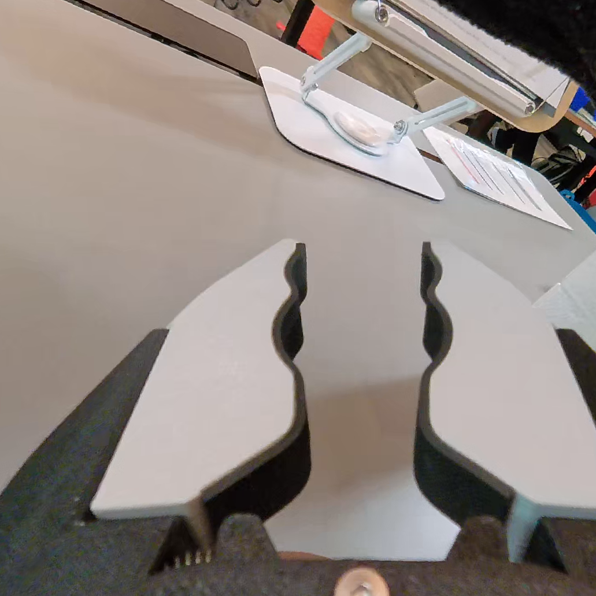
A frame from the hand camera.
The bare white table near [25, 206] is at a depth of 25.9 centimetres.
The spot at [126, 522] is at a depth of 6.7 centimetres.
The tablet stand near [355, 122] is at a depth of 53.4 centimetres.
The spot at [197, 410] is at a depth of 8.1 centimetres.
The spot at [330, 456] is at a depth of 23.8 centimetres.
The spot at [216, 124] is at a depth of 40.5 centimetres.
